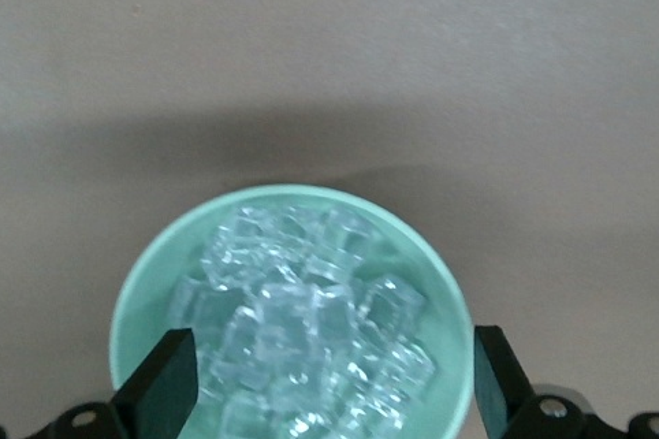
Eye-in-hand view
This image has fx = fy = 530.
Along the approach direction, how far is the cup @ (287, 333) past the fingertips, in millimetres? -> 59 millimetres
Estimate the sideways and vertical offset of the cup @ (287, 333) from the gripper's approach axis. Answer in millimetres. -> 23 millimetres left, 25 millimetres down
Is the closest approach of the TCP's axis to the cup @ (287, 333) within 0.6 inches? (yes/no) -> no
